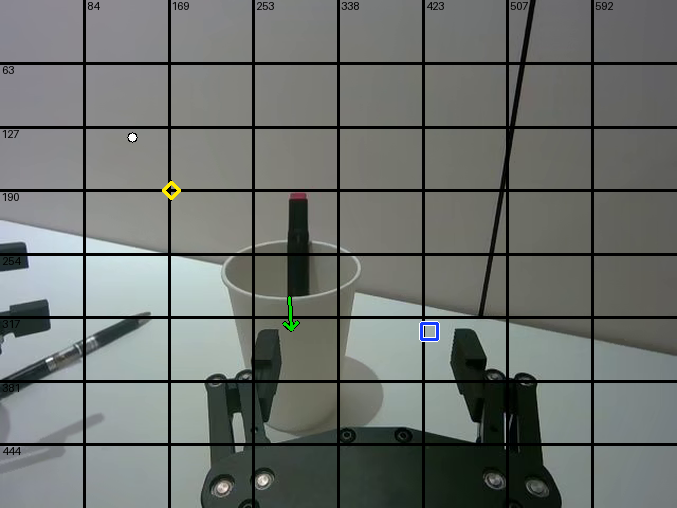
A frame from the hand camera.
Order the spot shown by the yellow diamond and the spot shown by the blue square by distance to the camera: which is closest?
spot shown by the blue square
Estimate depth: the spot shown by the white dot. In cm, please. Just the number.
50.8
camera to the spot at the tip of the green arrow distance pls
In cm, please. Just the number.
23.6
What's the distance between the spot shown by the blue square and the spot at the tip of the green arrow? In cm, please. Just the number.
20.3
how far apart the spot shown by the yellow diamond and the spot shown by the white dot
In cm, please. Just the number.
7.9
